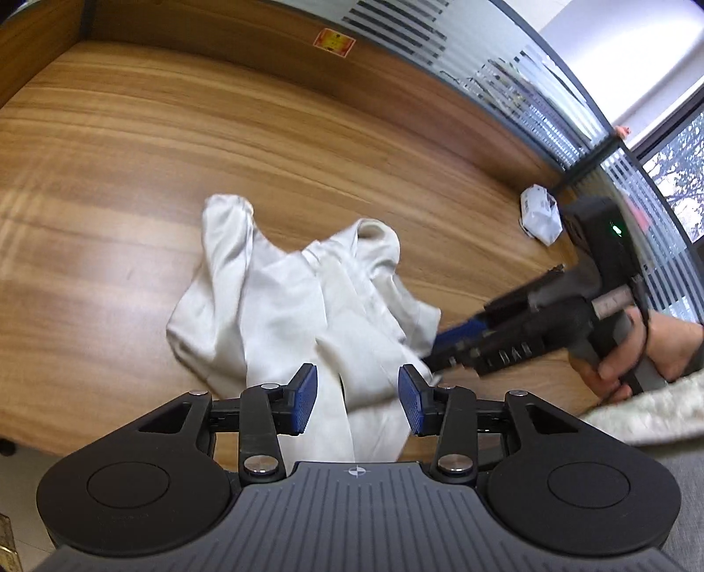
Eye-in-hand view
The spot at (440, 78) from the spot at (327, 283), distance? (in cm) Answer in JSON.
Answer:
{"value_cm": 43.7}
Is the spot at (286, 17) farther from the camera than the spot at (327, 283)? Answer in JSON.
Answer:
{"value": true}
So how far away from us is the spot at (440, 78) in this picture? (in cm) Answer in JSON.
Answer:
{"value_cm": 45.9}
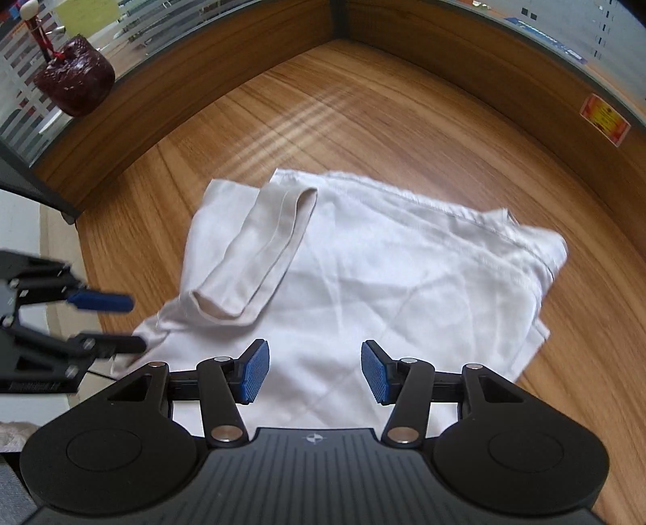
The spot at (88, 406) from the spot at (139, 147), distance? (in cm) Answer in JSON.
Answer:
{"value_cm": 45.5}
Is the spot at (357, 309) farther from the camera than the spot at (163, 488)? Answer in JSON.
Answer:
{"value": true}
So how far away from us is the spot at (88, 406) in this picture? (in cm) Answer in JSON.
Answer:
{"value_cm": 5.4}
